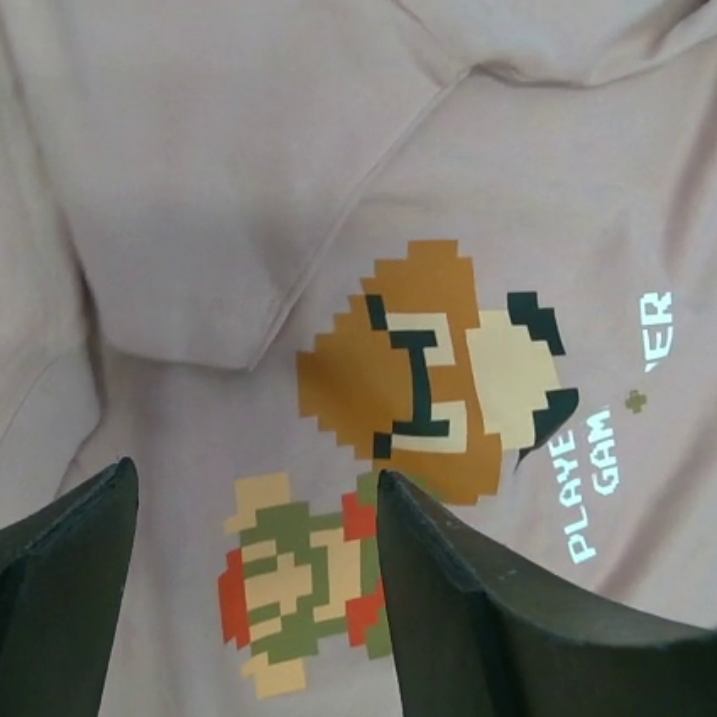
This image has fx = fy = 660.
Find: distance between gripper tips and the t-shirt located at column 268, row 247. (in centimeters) 10.7
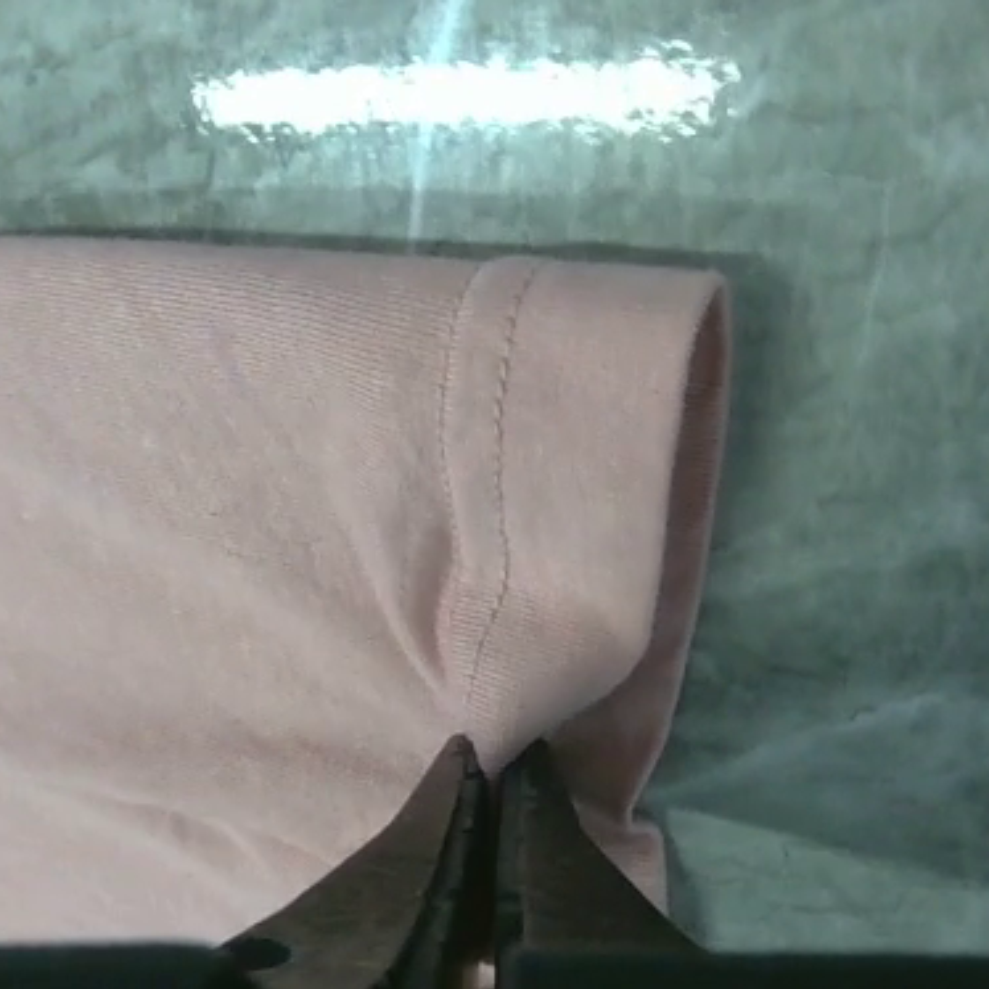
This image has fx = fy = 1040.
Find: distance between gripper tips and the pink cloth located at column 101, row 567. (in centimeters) 7.3
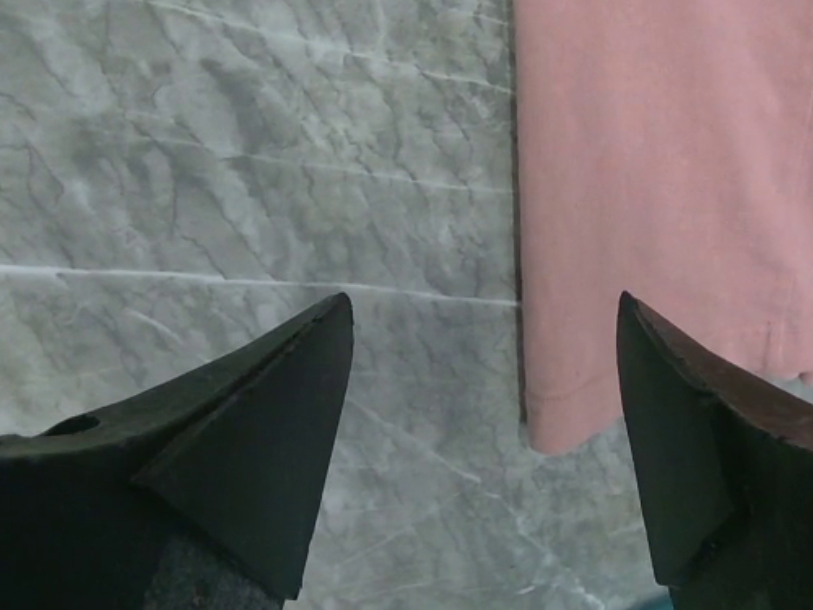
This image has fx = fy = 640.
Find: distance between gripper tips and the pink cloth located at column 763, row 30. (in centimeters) 14.8
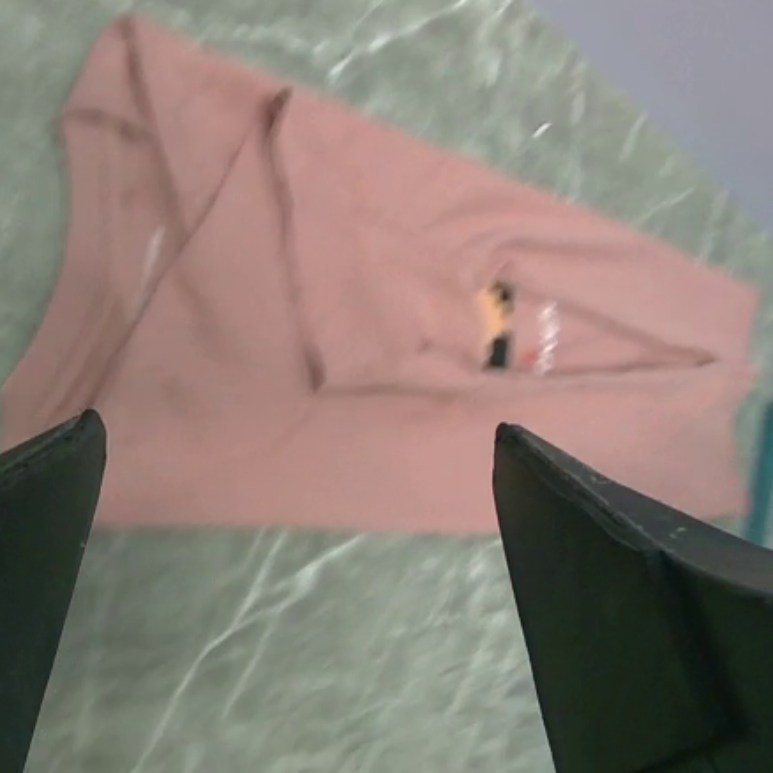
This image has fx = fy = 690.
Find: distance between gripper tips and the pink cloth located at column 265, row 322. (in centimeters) 21.7
